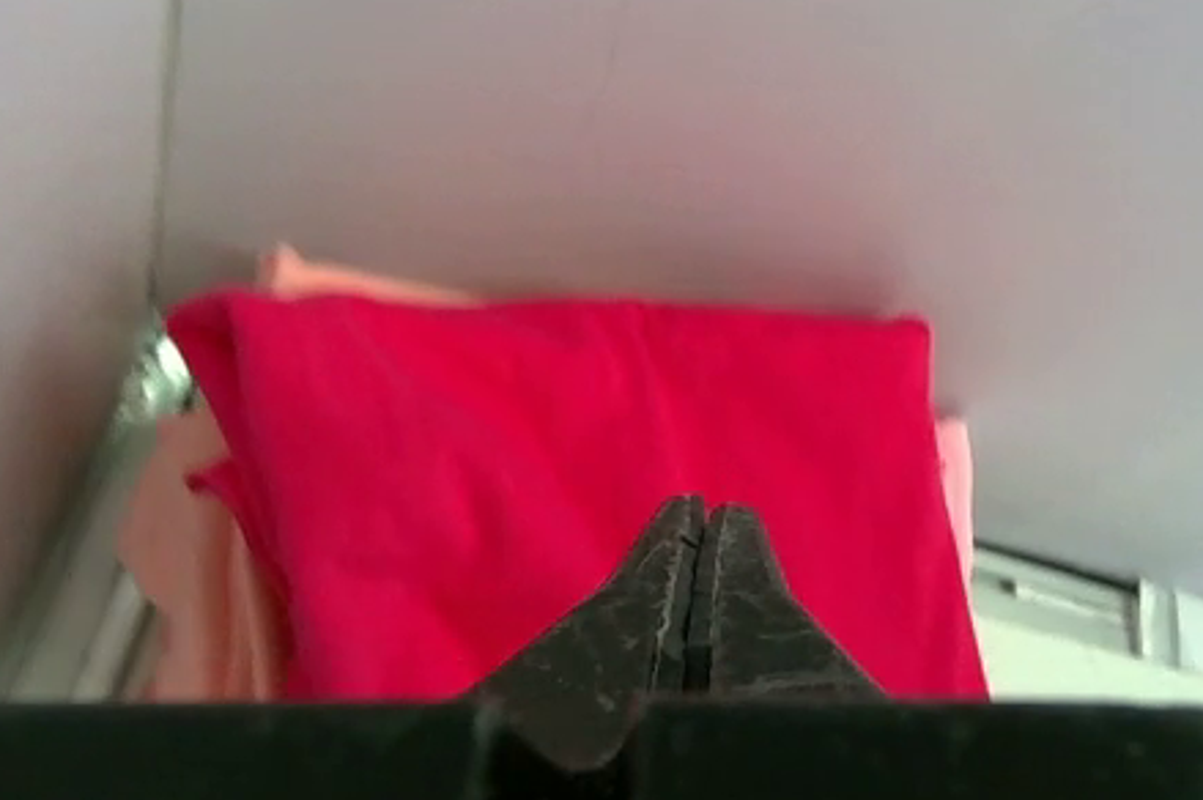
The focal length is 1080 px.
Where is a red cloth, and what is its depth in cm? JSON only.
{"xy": [445, 472], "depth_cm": 25.7}
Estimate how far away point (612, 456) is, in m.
0.29
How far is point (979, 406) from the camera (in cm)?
41.6
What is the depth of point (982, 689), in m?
0.34
